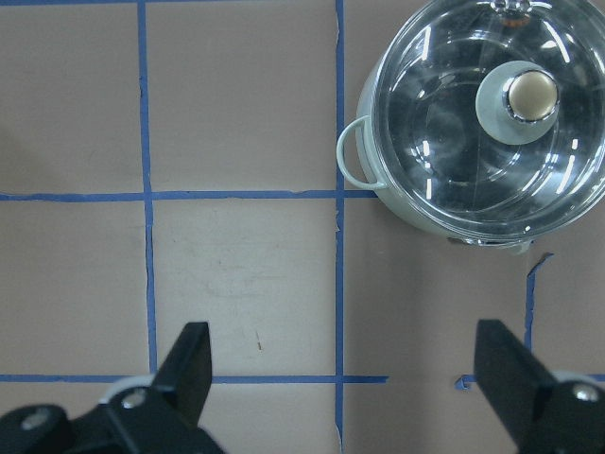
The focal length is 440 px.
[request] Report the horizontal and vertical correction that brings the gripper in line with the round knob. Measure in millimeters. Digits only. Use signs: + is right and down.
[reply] +154, -99
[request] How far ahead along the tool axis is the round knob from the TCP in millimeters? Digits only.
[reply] 212
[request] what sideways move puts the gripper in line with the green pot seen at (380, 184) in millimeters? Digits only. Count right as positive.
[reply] +49
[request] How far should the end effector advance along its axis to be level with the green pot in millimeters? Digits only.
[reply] 275
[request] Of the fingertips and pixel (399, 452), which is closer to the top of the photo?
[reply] the fingertips
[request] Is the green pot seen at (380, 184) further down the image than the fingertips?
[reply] no
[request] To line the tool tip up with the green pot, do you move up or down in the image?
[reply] up
